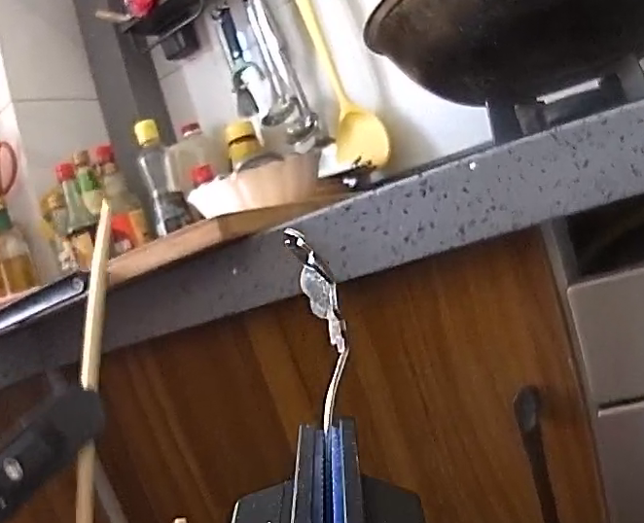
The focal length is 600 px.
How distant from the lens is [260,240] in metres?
0.373

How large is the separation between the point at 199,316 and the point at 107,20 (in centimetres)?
90.7

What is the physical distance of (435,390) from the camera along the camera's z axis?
367 millimetres

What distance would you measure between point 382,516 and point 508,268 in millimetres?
262

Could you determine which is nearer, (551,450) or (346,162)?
(551,450)

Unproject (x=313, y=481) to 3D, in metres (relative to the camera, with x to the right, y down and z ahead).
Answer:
(-0.002, 0.038, 0.099)

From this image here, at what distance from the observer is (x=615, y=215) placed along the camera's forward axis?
1.081 feet

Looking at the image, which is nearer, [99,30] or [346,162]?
[346,162]

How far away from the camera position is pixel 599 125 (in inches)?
10.42

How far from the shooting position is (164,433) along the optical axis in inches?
19.55

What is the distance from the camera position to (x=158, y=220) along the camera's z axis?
89.2 cm

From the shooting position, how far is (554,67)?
1.589 ft

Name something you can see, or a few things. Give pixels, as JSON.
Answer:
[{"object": "metal fork", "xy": [318, 293]}, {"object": "chopstick", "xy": [94, 314]}]

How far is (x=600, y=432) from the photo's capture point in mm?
319

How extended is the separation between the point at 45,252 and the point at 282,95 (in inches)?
18.73

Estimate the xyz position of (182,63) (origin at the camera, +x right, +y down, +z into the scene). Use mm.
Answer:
(-272, -389, 1109)

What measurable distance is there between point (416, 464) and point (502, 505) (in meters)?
0.065
